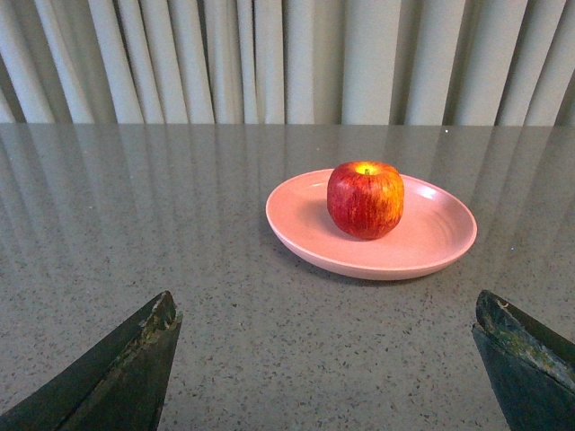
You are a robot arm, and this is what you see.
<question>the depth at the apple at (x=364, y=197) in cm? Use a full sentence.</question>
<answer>The camera is separated from the apple at (x=364, y=197) by 29.6 centimeters.</answer>
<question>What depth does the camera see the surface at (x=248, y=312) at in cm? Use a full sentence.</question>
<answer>The surface at (x=248, y=312) lies at roughly 25.7 centimeters from the camera.</answer>
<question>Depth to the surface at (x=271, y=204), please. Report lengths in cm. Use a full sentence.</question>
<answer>In camera coordinates, the surface at (x=271, y=204) has a depth of 34.6 centimeters.</answer>
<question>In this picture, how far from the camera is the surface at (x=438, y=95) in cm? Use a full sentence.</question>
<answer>Looking through the camera, the surface at (x=438, y=95) is about 68.8 centimeters away.</answer>
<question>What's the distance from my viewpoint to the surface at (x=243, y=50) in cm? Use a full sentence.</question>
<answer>Looking through the camera, the surface at (x=243, y=50) is about 64.5 centimeters away.</answer>
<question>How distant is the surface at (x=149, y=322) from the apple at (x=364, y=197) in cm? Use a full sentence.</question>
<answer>From the apple at (x=364, y=197) to the surface at (x=149, y=322) it is 23.9 centimeters.</answer>
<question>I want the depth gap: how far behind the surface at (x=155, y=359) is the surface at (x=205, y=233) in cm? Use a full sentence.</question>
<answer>Relative to the surface at (x=155, y=359), the surface at (x=205, y=233) is further back by 26.8 centimeters.</answer>
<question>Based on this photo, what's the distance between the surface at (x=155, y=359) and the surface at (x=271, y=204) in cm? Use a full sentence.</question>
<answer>As the crow flies, the surface at (x=155, y=359) to the surface at (x=271, y=204) is 26.7 centimeters.</answer>
